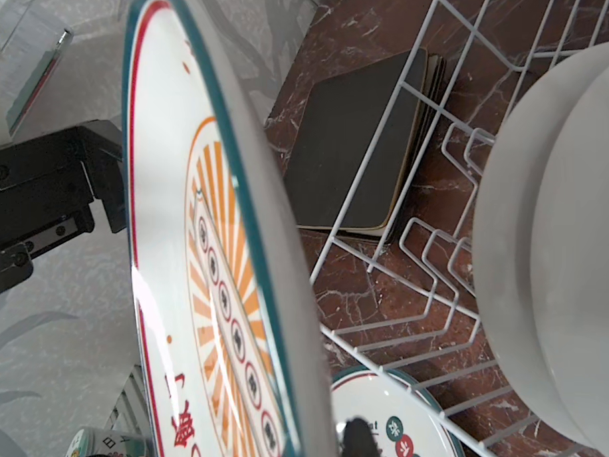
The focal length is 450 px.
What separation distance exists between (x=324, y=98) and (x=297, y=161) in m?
0.088

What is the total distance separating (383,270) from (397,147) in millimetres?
120

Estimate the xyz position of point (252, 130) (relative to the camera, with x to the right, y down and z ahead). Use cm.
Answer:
(-0.8, -1.5, 7.2)

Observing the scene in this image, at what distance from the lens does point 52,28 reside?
553 mm

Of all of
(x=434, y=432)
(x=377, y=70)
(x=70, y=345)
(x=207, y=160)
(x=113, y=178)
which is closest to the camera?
(x=207, y=160)

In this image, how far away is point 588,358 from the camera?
0.182 m

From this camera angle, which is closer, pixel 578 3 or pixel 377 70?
pixel 578 3

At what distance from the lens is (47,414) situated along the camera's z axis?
784 millimetres

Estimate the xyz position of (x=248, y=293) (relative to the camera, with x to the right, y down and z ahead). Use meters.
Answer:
(-0.016, 0.017, 0.136)

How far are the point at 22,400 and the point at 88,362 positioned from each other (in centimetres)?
10.0

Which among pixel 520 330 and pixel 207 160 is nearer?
pixel 207 160

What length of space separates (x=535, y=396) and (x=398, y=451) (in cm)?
21.0

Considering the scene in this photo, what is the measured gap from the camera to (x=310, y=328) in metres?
0.067

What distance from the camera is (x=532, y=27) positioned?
430mm

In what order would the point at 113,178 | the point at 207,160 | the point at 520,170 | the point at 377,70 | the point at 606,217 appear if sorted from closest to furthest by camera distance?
the point at 207,160, the point at 606,217, the point at 520,170, the point at 113,178, the point at 377,70

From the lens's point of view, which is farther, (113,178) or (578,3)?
(578,3)

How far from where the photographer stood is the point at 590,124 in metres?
0.180

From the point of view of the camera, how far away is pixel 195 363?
7.72 inches

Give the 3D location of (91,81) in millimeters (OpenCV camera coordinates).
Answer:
(-327, -214, 689)

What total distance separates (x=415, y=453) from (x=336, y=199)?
0.803ft

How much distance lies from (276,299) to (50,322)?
2.626 feet

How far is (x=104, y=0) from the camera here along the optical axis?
2.194 feet

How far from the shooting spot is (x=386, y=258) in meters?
0.481
